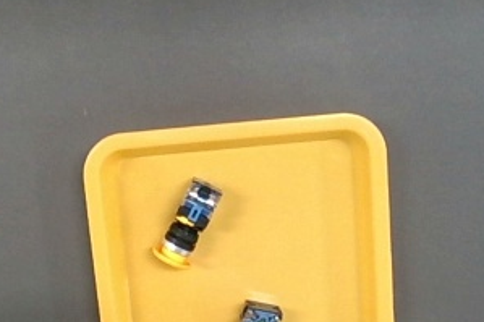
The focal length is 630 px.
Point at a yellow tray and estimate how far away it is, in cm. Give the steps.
Pixel: (297, 237)
Opposite edges: (101, 312), (391, 286)
Span in pixels = sqrt((391 - 101)**2 + (312 - 286)**2) = 291 px
Actual span ~ 26.6 cm
Depth = focal length * actual span / span in pixels = 630 * 26.6 / 291 = 57.6 cm
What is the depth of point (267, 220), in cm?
58.5
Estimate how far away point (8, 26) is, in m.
0.574
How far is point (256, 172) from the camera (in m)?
0.578
